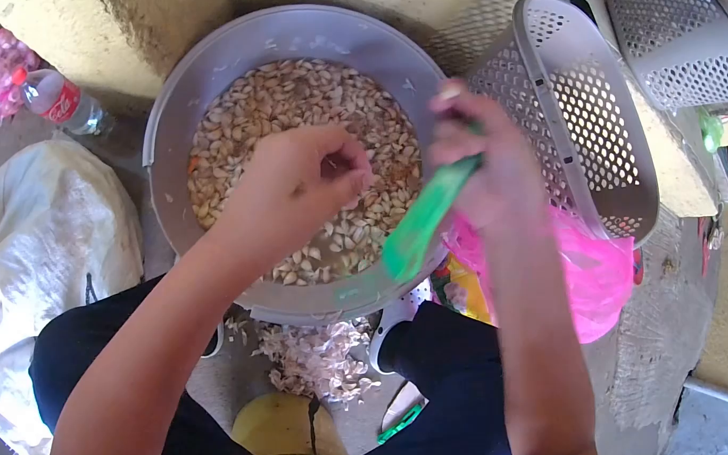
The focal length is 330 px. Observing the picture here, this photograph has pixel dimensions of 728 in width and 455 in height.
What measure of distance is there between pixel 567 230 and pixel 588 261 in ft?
0.225

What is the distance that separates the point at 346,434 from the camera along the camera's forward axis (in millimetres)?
668

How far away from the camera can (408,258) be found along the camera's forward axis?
0.791 feet

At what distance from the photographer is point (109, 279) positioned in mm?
338

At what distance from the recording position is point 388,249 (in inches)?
9.81

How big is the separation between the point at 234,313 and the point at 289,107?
17.10 inches

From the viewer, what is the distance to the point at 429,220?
0.237m

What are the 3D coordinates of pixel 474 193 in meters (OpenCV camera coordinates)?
(0.076, -0.024, 0.217)

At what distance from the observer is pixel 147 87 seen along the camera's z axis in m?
0.419

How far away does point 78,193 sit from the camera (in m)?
0.340

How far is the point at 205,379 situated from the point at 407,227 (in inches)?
23.33

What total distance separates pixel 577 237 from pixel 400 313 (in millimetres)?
379

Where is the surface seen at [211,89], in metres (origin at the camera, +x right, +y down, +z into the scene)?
(-0.282, -0.274, 0.543)

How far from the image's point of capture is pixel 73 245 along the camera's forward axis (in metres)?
0.332

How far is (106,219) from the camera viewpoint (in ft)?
1.185

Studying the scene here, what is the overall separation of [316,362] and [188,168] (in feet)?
1.471

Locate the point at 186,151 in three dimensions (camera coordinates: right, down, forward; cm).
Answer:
(-31.8, -14.7, 52.8)
